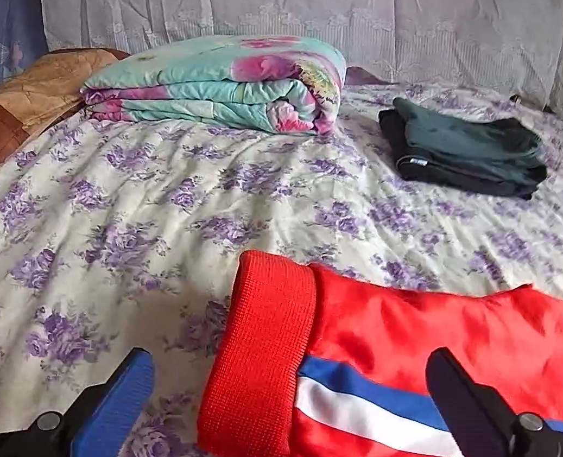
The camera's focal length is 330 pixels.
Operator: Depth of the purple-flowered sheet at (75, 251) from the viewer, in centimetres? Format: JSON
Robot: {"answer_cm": 22.9}
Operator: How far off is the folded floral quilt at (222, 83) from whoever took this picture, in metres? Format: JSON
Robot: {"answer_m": 0.475}
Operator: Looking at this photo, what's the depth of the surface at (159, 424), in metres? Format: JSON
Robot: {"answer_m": 0.136}
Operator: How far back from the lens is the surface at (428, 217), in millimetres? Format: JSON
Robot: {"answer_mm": 347}
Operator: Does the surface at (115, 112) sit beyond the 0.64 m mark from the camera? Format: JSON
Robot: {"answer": false}
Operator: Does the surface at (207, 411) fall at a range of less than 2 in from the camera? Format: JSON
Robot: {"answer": false}
